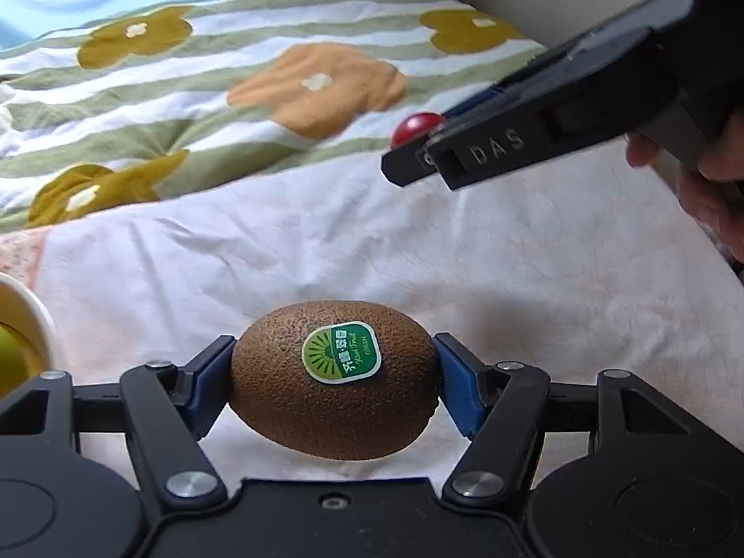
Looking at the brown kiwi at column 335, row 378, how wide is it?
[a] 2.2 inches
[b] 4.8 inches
[a] 2.2 inches
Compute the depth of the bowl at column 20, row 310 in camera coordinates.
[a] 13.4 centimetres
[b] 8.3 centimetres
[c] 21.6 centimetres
[c] 21.6 centimetres
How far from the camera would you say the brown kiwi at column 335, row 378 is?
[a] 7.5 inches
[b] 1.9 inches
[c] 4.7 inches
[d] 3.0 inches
[c] 4.7 inches
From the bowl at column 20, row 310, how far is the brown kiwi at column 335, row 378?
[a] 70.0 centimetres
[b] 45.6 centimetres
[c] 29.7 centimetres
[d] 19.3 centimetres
[d] 19.3 centimetres
